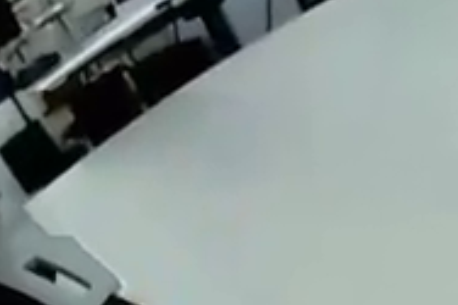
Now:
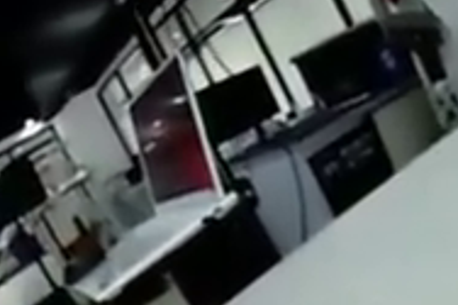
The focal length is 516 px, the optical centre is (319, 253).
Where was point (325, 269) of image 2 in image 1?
[293, 55]
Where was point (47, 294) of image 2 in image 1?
[21, 128]
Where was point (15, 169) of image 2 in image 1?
out of view
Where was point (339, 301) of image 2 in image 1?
[293, 76]
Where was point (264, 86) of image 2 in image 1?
out of view
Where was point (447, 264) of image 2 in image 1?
[416, 40]
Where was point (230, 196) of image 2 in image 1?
out of view
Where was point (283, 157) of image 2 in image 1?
out of view
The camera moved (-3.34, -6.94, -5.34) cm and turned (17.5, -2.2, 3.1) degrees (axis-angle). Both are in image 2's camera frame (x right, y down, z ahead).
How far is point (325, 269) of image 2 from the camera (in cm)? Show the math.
Same point in image 1: (293, 55)
Lens distortion: too large to triangulate
Depth by eye ≈ 65.9 cm
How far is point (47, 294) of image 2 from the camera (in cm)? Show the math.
Same point in image 1: (21, 128)
Lens distortion: too large to triangulate
Depth by eye ≈ 354.1 cm
